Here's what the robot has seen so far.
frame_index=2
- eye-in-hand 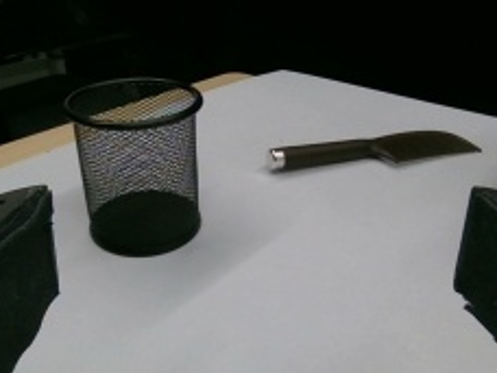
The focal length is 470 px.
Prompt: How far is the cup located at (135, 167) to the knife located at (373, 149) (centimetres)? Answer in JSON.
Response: {"estimate_cm": 25.4}

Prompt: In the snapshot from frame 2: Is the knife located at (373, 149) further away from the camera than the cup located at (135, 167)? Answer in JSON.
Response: {"estimate": true}

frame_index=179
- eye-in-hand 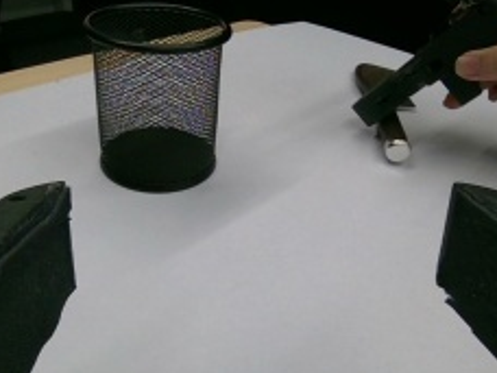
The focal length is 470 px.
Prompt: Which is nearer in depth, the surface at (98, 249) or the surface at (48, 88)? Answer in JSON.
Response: {"estimate": "surface at (98, 249)"}

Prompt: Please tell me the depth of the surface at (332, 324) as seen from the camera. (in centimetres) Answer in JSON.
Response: {"estimate_cm": 23.7}

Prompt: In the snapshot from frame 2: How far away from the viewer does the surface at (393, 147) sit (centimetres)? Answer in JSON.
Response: {"estimate_cm": 46.4}

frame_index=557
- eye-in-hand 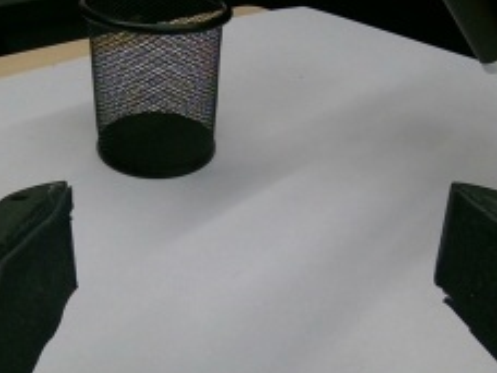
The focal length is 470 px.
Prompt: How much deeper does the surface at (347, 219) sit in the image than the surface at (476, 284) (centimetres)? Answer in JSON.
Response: {"estimate_cm": 20.3}

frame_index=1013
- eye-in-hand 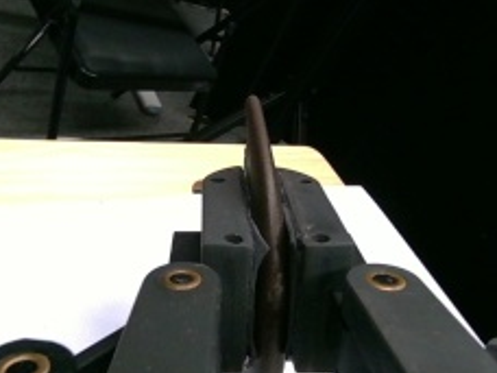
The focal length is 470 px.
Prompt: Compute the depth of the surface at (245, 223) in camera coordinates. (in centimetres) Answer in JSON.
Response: {"estimate_cm": 9.1}

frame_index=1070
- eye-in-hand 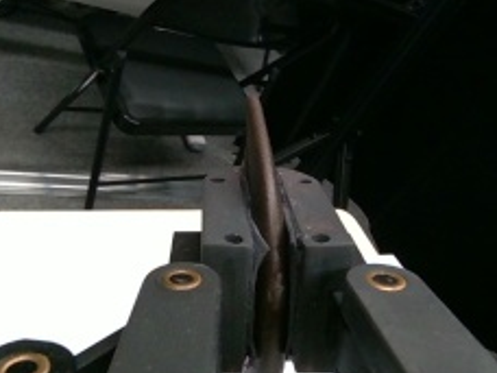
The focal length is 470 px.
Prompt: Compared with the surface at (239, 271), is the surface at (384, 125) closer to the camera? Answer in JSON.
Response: {"estimate": false}

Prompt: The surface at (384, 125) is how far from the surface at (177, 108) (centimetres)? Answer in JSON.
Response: {"estimate_cm": 75.1}

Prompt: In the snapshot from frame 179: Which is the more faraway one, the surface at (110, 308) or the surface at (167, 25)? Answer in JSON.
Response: {"estimate": "surface at (167, 25)"}

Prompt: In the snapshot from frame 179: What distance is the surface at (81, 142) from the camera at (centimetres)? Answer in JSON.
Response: {"estimate_cm": 36.0}

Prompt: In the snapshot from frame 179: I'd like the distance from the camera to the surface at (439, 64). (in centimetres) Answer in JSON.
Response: {"estimate_cm": 34.8}

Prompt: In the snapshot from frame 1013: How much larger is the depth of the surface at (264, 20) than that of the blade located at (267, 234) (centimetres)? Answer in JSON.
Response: {"estimate_cm": 133.5}

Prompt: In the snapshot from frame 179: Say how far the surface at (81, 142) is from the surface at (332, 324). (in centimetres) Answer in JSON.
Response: {"estimate_cm": 23.3}

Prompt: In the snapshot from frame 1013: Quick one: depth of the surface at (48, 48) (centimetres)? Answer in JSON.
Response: {"estimate_cm": 153.5}

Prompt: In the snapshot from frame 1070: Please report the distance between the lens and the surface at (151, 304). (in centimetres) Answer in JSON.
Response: {"estimate_cm": 6.8}

